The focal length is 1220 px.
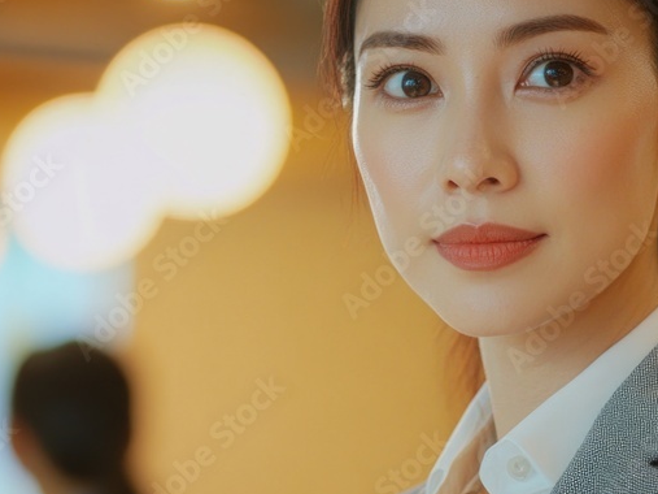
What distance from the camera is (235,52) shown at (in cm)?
342

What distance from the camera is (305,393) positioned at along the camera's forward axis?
3532 millimetres

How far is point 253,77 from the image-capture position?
3423mm

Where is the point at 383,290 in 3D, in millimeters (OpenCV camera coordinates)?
(162, 130, 3662)

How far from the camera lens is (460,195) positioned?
41.0 inches

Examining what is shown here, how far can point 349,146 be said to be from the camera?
1.32 meters

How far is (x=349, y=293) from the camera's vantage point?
11.7 feet

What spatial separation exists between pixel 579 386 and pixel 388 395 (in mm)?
2498

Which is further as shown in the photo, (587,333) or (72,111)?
(72,111)

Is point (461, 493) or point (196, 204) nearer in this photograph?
point (461, 493)

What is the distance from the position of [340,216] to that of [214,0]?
71cm

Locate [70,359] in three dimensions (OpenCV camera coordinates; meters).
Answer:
(-0.72, 0.31, 3.37)

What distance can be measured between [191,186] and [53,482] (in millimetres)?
926

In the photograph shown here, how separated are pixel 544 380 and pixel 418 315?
253 cm

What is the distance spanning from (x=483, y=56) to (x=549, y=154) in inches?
4.0

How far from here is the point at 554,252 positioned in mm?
1042

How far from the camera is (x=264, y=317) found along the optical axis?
138 inches

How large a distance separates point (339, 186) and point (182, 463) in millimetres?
915

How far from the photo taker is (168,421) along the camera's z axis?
3.44 m

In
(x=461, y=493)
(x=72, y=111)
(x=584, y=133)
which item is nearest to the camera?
(x=584, y=133)

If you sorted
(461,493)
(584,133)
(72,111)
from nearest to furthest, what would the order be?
(584,133) → (461,493) → (72,111)

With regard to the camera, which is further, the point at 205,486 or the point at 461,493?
the point at 205,486

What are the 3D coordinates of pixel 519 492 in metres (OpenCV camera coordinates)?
(0.17, 0.21, 1.07)
